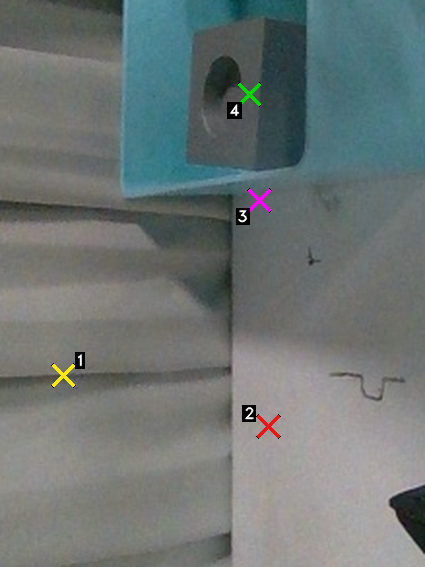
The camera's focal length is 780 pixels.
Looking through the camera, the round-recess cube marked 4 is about 44.3 centimeters away.
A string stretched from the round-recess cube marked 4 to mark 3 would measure 16.7 centimeters.
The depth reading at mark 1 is 55.4 centimeters.
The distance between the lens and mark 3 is 60.3 centimeters.
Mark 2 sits 59.2 centimeters from the camera.
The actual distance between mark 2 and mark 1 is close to 15.9 centimeters.
